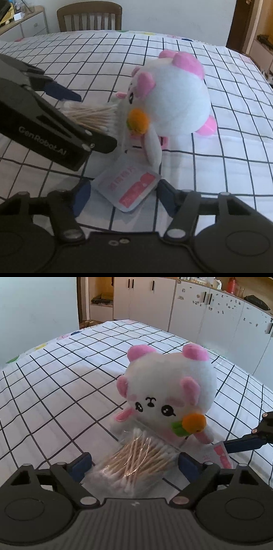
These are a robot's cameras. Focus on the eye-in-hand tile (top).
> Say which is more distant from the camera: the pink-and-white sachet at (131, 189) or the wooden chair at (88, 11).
wooden chair
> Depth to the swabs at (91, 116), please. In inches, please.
7.5
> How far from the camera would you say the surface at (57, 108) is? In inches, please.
9.1
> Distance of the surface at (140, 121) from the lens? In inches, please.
6.3
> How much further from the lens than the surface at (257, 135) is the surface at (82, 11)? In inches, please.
24.8
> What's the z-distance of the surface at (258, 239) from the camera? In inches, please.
1.8
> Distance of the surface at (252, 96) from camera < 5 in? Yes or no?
no
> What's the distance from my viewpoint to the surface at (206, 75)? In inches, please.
12.3
